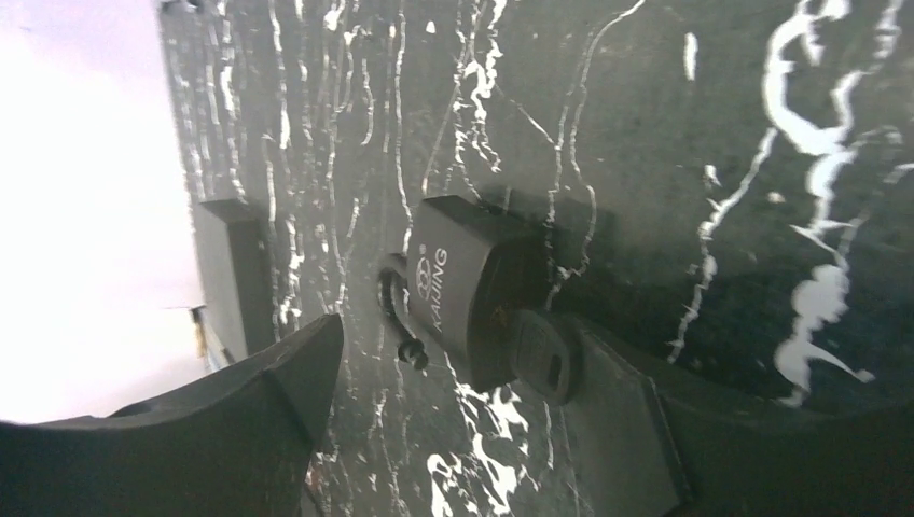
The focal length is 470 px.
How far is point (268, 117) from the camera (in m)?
0.330
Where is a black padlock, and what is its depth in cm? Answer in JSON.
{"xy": [471, 271], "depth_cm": 13.8}
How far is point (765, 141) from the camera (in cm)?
10.0
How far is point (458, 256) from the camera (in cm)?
14.5
